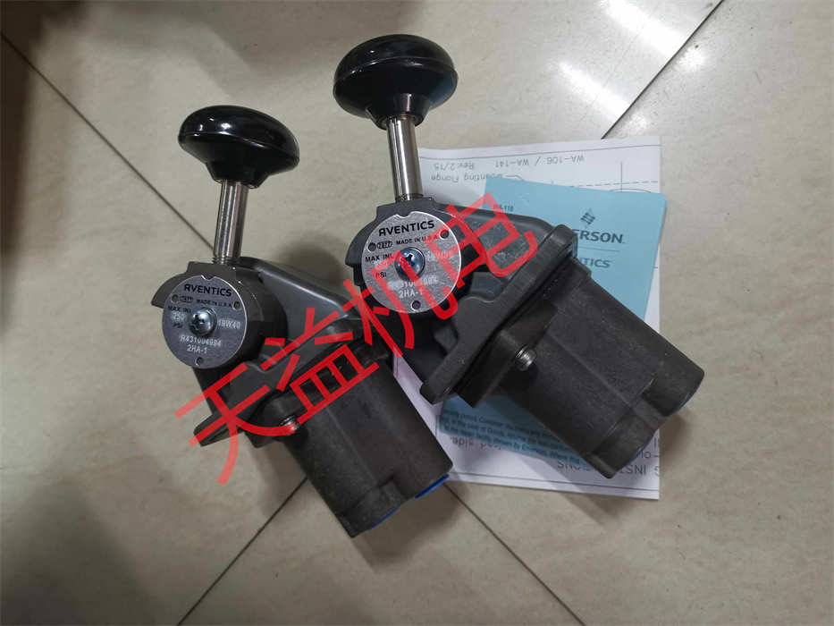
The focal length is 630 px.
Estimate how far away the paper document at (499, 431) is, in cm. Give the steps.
Edges: (529, 144), (526, 488)
True size ≈ 21.3 cm
Size in pixels = √((529 − 526)² + (488 − 144)²) = 344 px
Distance = focal length × true size ÷ size in pixels = 630 × 21.3 ÷ 344 = 39.0 cm
